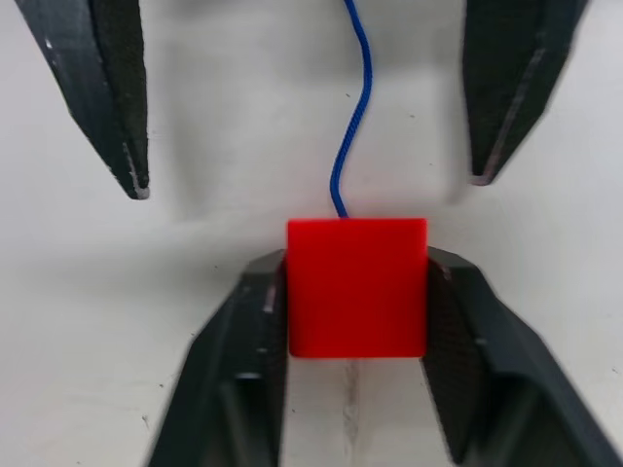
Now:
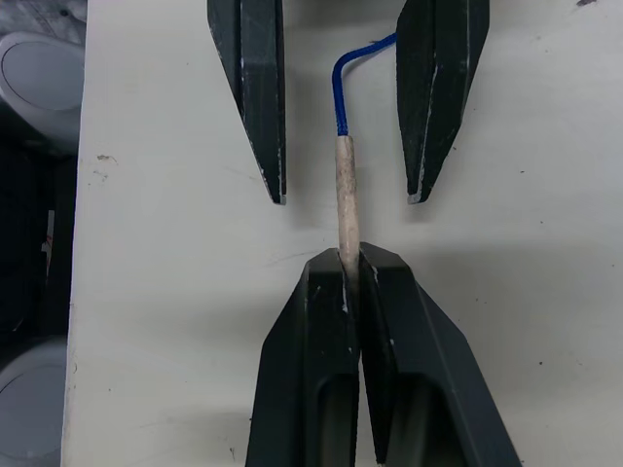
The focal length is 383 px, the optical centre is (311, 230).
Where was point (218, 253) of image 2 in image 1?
hidden
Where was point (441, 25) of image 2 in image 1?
moved
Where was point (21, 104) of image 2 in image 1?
out of view
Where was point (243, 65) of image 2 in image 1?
moved
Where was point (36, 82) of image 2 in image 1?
out of view
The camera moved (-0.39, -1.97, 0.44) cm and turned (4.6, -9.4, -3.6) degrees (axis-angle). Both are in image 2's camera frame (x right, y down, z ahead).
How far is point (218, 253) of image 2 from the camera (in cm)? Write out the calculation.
Match in image 1: hidden, so can't triangulate
Depth ≈ 11.2 cm
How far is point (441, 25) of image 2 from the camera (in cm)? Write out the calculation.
Match in image 1: it moved, so can't triangulate
Depth ≈ 8.3 cm
